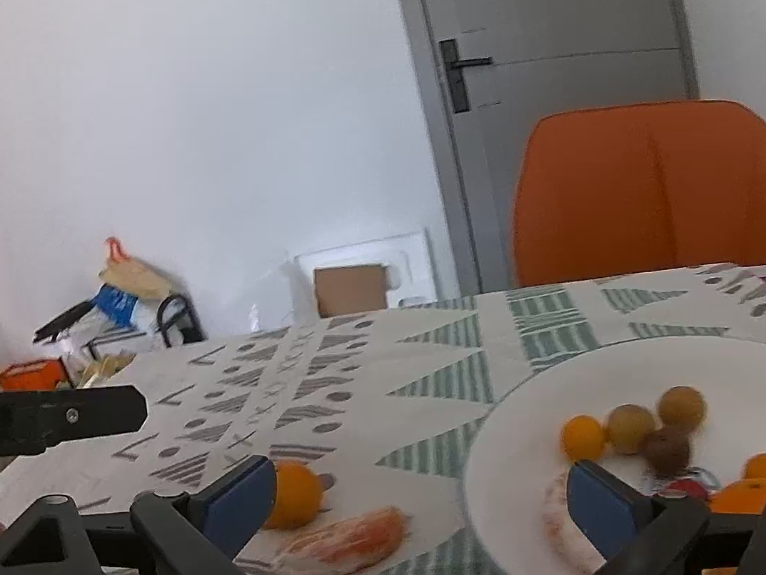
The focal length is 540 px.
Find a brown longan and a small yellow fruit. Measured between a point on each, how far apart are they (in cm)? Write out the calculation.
Brown longan: at (631, 421), depth ≈ 24.9 cm
Small yellow fruit: at (583, 437), depth ≈ 25.3 cm
Difference in the image plane ≈ 2.5 cm
Depth difference = 25.3 - 24.9 = 0.4 cm
Distance = sqrt(difference in the image plane^2 + depth difference^2) = sqrt(2.5^2 + 0.4^2) = 2.5 cm
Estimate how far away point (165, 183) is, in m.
1.707
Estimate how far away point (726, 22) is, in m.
1.067
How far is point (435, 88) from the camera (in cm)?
150.0
